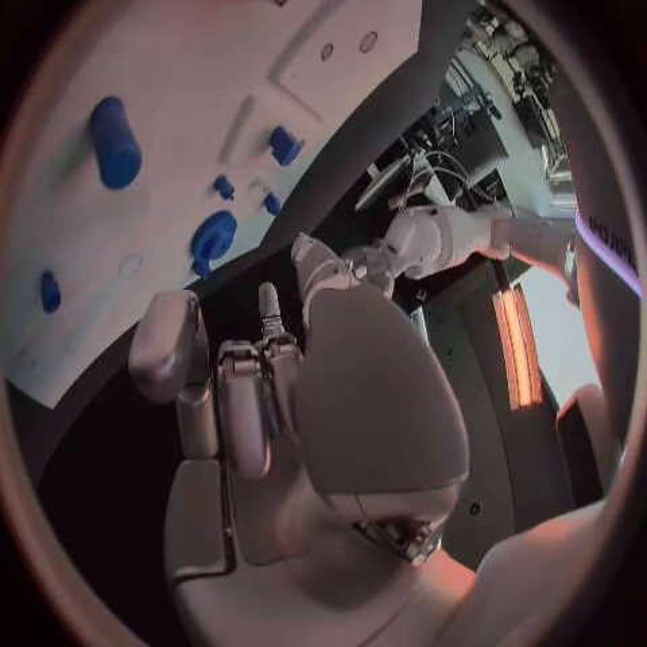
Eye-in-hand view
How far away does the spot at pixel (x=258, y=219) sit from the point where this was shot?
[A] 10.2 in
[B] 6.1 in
A
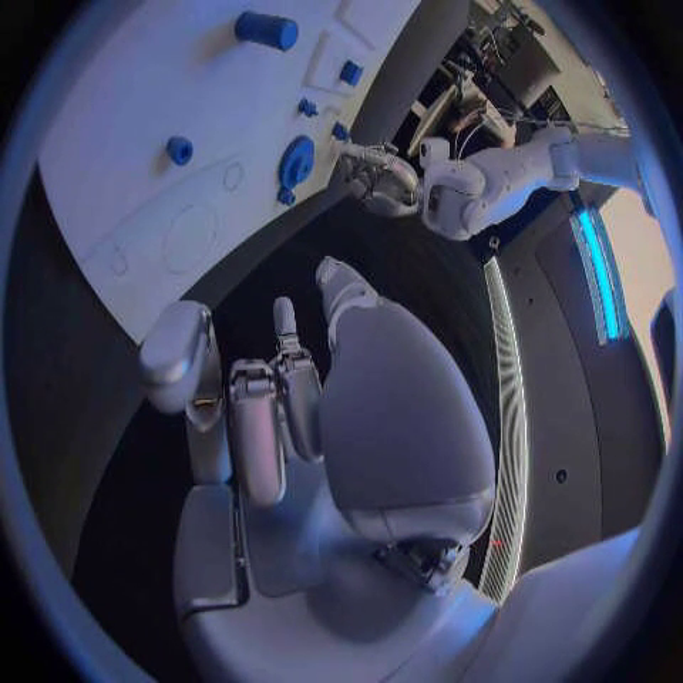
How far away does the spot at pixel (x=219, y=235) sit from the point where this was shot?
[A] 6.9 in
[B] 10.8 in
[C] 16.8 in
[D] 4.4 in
A
